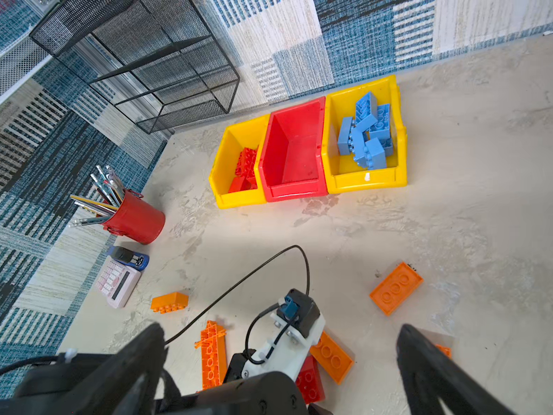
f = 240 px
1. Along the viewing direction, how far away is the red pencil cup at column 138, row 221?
568 mm.
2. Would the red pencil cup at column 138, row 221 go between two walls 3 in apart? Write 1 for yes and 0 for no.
0
